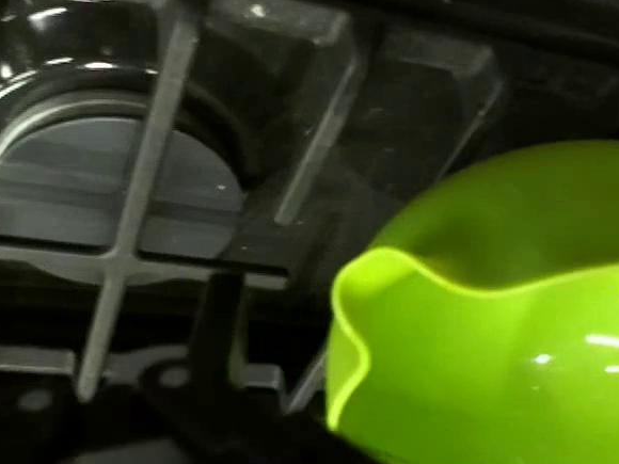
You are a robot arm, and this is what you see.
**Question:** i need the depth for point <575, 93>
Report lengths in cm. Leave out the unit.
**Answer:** 30.5

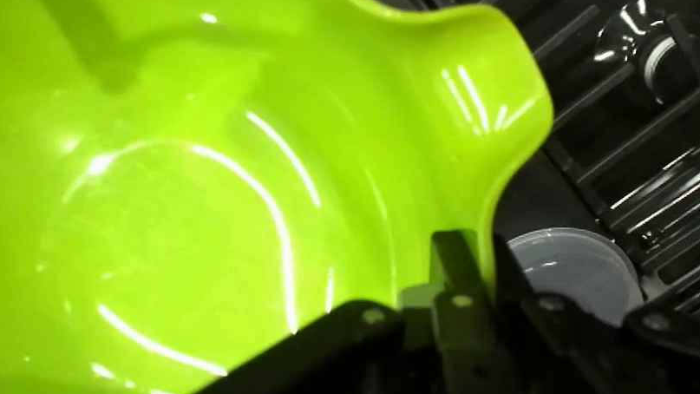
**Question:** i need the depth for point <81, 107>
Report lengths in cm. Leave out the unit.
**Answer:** 21.0

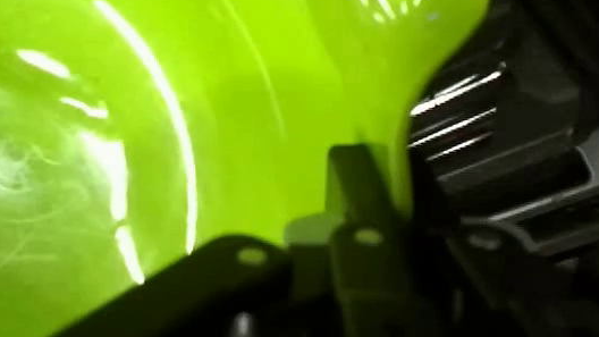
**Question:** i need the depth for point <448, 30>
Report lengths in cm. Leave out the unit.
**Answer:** 16.8

